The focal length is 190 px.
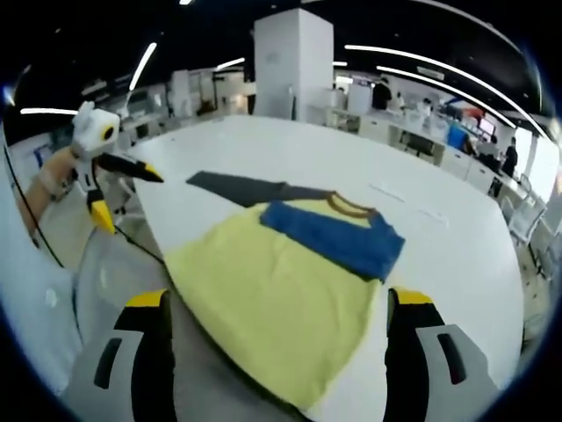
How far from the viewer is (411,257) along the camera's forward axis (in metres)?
0.31

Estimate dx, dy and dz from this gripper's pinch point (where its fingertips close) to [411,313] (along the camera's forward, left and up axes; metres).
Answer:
(-0.065, -0.053, 0.006)

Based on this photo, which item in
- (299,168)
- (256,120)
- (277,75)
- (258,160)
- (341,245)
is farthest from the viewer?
(277,75)

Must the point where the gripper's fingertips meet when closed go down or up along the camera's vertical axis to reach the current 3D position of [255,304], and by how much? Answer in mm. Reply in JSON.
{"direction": "down", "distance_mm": 88}

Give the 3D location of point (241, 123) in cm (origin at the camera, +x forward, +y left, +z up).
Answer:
(133.0, 28.5, 68.3)

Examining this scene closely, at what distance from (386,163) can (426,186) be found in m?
0.21

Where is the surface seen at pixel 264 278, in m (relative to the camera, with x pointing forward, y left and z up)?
(0.300, 0.023, -0.113)

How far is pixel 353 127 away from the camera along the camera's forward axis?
2878 millimetres

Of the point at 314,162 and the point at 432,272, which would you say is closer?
the point at 432,272

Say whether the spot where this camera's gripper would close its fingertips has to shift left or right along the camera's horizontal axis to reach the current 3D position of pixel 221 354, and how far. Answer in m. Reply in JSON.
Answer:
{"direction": "left", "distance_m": 0.090}

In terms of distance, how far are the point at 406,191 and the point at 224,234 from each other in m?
0.58

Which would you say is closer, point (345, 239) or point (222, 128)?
point (345, 239)

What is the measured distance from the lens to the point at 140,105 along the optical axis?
3.80 m

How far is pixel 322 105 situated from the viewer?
242.7 centimetres

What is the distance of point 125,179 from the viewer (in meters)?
1.13

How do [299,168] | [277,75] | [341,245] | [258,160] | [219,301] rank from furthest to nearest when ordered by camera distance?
[277,75] → [258,160] → [299,168] → [341,245] → [219,301]

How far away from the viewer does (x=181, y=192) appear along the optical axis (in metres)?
0.53

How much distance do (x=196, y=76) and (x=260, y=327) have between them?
22.692ft

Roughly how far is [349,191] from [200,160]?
0.60 m

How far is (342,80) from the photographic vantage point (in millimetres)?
4914

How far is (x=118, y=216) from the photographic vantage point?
4.311 ft

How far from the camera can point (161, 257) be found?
0.33 meters

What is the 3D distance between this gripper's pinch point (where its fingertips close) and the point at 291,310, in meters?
0.15

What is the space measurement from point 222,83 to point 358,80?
14.706 feet

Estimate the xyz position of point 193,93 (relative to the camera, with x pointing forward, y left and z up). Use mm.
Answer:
(4839, 2813, 3892)

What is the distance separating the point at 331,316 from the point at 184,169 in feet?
2.30
